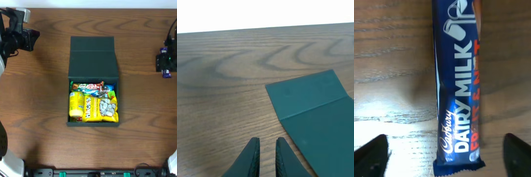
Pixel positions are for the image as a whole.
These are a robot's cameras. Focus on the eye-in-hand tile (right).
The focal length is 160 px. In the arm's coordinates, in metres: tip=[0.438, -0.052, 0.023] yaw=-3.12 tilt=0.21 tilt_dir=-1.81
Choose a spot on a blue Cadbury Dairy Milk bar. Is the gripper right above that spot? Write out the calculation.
Blue Cadbury Dairy Milk bar: pixel (457, 88)
Going straight down, the gripper lands at: (442, 136)
Gap right in the image ≈ 0.008 m
Gap up in the image ≈ 0.034 m
Image right, in the arm's axes = (cos(yaw), sin(yaw)) = (cos(-3.12), sin(-3.12)) = (-1.000, -0.022)
Image up, in the arm's axes = (-sin(yaw), cos(yaw)) = (0.022, -1.000)
Move = gap right · image right + gap up · image up = 0.008 · (-1.000, -0.022) + 0.034 · (0.022, -1.000) = (-0.007, -0.034) m
New position = tip + move = (0.438, -0.052) + (-0.007, -0.034) = (0.431, -0.086) m
Distance to move = √((-0.007)² + (-0.034)²) = 0.035 m
Lined up (within 0.02 m)? 0.035 ≥ 0.02, so no
